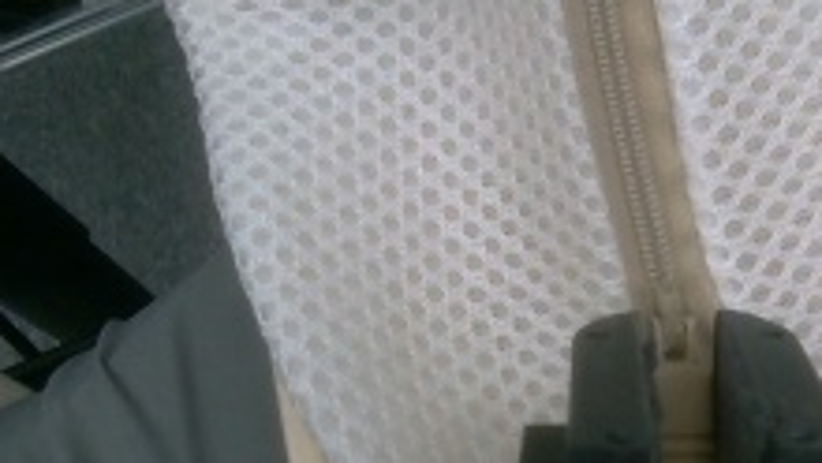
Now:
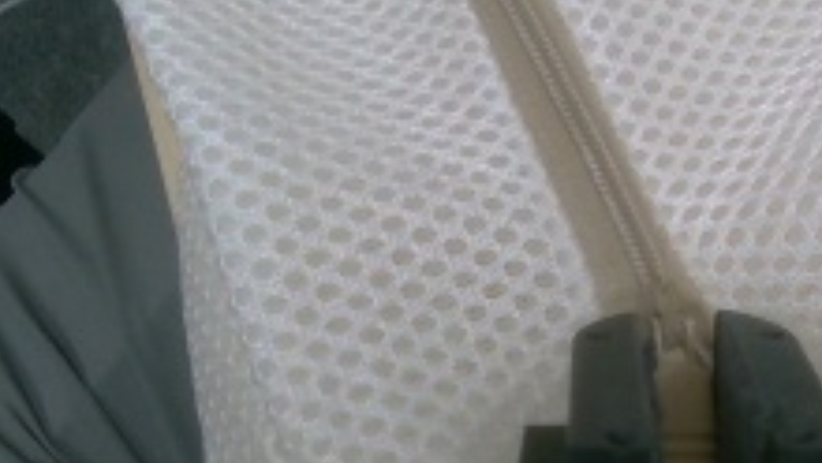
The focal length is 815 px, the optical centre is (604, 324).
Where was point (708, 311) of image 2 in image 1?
moved
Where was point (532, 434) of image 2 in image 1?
on the gripper
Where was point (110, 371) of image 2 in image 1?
out of view
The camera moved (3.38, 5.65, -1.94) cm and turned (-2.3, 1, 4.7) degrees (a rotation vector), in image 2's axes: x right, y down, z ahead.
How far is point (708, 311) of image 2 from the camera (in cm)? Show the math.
In image 1: it moved, so can't triangulate
Depth ≈ 9.9 cm
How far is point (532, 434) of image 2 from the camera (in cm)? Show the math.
In image 1: it moves with the camera, so can't triangulate
Depth ≈ 8.2 cm
